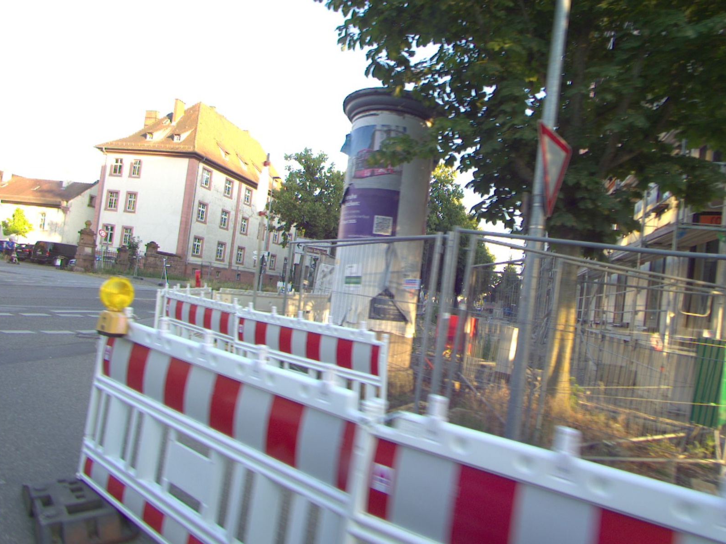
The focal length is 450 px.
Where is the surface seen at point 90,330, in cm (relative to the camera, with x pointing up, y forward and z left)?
(-112, 906, 531)

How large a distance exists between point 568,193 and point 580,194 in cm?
45

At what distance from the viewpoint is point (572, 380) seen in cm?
534

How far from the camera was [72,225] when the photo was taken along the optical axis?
4847 centimetres

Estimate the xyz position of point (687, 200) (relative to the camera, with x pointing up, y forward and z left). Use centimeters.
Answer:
(89, 556, -418)

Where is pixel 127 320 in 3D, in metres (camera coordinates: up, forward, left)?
(-1.16, 11.32, 5.75)

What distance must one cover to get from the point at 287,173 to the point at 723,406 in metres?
38.9

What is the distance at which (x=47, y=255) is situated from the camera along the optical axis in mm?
38970

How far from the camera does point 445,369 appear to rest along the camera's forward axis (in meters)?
8.25

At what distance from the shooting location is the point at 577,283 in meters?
5.29

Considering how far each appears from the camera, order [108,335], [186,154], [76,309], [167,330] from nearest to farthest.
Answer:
[167,330]
[108,335]
[76,309]
[186,154]

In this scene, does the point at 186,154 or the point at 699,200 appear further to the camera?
the point at 186,154

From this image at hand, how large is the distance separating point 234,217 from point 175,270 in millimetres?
10422

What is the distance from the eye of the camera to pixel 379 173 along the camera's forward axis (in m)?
6.53

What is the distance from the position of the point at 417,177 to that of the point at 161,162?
4386 cm

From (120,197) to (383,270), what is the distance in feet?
153

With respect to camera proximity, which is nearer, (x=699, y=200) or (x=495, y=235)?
(x=495, y=235)

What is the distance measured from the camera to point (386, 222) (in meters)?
6.45

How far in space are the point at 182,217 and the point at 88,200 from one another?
14.2 metres

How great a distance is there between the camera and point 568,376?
5054 mm

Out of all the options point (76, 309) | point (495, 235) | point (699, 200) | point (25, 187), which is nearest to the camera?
point (495, 235)

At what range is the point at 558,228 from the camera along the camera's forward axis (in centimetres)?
543

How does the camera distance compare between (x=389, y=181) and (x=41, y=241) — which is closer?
(x=389, y=181)
